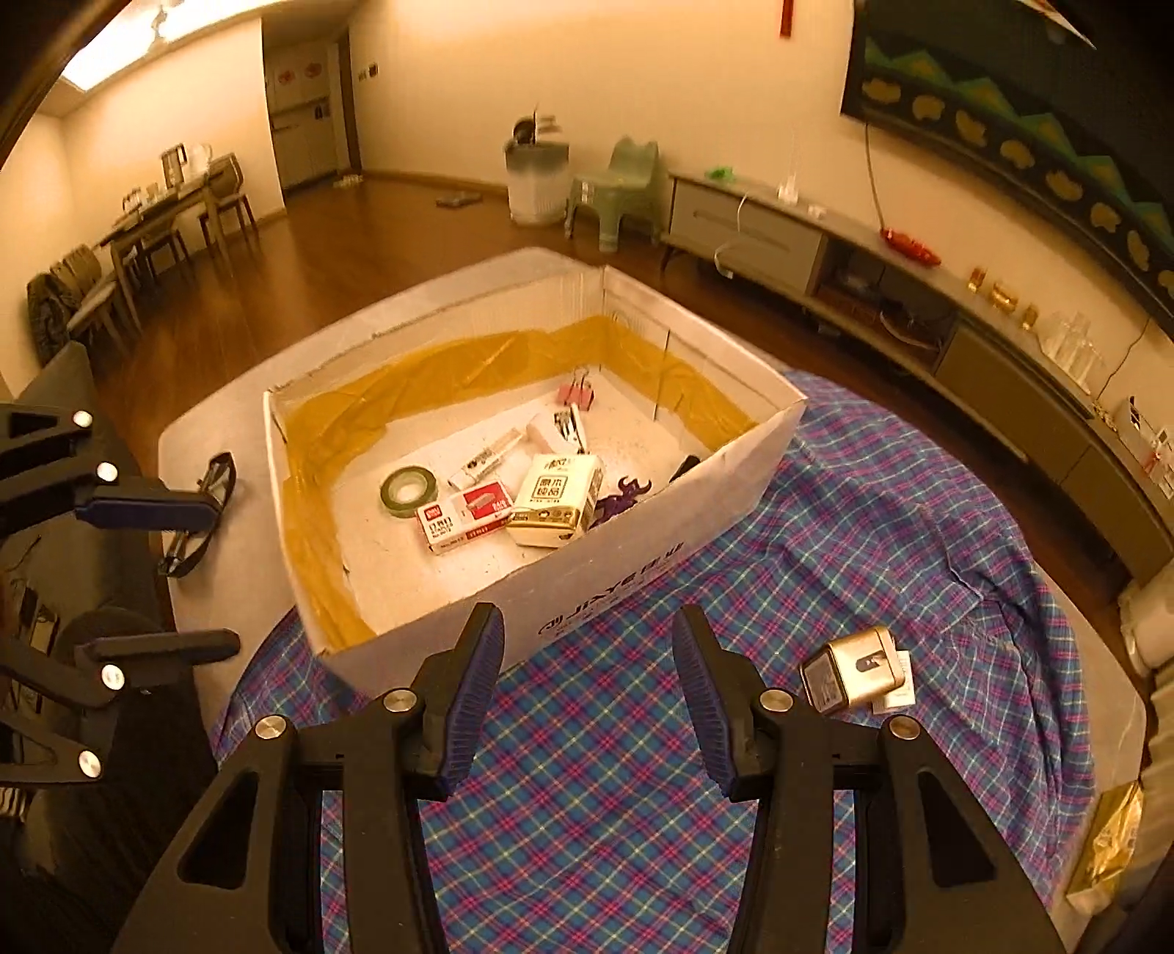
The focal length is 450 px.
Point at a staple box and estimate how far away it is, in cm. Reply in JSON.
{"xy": [461, 517], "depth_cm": 32.4}
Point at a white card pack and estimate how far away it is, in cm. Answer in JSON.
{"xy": [555, 500], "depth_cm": 31.4}
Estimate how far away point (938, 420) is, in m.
1.20
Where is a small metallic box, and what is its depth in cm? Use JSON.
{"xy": [851, 674], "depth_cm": 22.4}
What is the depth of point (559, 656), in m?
0.28
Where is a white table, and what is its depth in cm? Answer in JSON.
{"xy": [219, 410], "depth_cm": 43.5}
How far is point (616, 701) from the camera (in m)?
0.26
